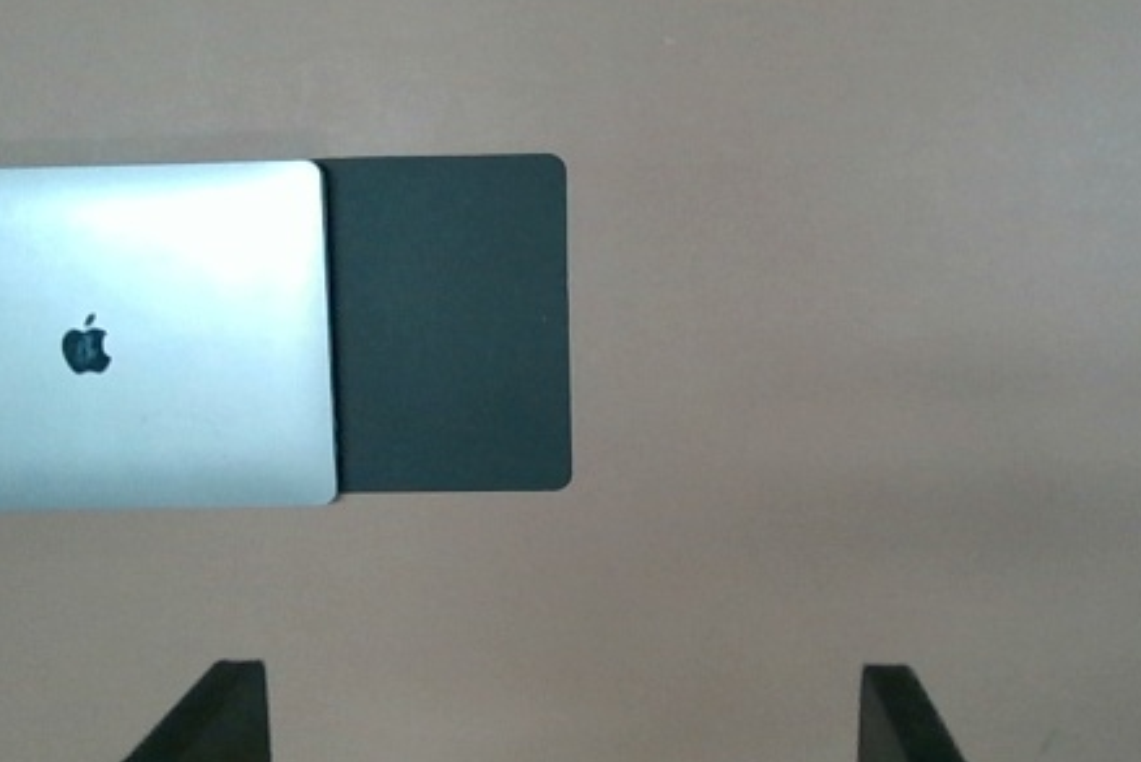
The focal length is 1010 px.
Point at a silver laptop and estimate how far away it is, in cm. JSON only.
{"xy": [74, 336], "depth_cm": 61.2}
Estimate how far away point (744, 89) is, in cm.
61.1
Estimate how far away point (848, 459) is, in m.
0.63
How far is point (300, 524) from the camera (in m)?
0.63
